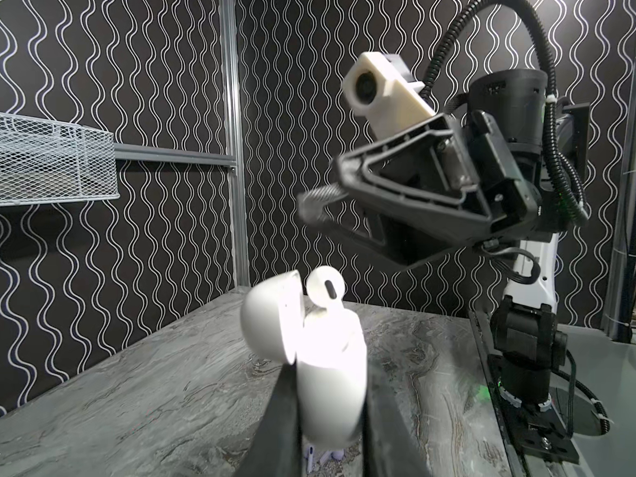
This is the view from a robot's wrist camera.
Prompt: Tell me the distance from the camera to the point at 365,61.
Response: 18.0 centimeters

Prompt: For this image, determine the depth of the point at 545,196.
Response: 21.9 centimeters

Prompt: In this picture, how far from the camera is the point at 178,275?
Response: 78.2 centimeters

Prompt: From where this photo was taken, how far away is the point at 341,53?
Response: 71.8 centimeters

